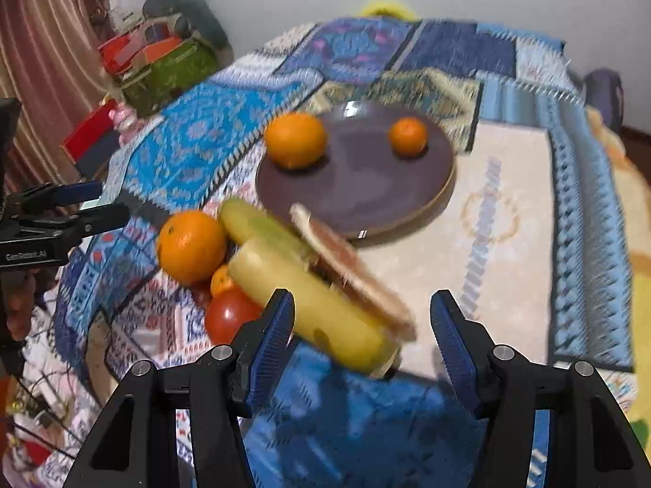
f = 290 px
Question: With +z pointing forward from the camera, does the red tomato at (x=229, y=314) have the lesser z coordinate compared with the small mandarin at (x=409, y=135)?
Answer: Yes

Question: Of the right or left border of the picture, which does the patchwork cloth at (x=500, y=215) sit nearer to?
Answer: Right

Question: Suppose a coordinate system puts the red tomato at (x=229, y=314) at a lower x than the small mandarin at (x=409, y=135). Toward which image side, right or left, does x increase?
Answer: Right

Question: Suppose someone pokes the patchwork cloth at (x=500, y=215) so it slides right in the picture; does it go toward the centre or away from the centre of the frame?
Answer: Away from the centre

